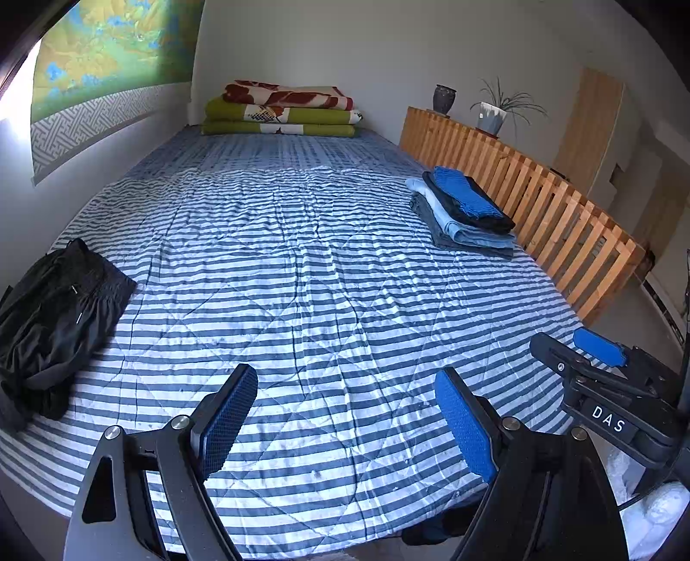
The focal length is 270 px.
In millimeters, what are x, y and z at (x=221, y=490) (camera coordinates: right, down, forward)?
(-130, 205, 199)

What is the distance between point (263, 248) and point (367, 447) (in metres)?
0.387

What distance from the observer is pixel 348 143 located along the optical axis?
4.119ft

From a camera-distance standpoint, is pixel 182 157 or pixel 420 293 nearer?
pixel 420 293

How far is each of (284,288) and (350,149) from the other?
3.322 ft

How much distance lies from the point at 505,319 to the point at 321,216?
45.4 cm

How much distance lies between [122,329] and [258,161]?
2.589 ft

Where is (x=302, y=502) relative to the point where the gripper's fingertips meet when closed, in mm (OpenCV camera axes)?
(-45, 179, 79)

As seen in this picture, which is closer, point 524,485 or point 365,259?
point 524,485

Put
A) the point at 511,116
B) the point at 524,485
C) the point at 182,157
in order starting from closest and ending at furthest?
the point at 524,485
the point at 182,157
the point at 511,116

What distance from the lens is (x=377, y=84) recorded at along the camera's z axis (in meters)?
1.492

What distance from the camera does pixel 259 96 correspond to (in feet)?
3.512

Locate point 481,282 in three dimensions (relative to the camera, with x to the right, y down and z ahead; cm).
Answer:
(29.5, -2.6, 52.9)

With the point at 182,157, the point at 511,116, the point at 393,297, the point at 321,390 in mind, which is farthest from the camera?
the point at 511,116

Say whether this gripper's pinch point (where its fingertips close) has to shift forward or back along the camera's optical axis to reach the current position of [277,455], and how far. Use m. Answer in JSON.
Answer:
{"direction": "forward", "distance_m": 0.113}

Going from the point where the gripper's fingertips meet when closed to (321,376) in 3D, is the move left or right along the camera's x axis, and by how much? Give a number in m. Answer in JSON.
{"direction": "left", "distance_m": 0.032}

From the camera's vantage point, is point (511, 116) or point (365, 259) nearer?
point (365, 259)

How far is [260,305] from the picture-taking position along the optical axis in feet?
1.275

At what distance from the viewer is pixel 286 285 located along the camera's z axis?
16.79 inches

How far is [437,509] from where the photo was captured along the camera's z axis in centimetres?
20.8

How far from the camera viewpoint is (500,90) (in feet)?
5.181

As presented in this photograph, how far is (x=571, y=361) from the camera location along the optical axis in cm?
11.8

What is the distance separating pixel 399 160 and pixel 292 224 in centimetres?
87.3

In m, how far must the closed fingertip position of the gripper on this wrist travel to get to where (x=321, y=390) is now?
0.199

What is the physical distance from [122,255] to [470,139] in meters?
1.230

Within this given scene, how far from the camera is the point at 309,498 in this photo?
0.700 ft

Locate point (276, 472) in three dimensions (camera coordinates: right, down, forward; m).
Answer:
(-0.075, 0.189, 0.229)
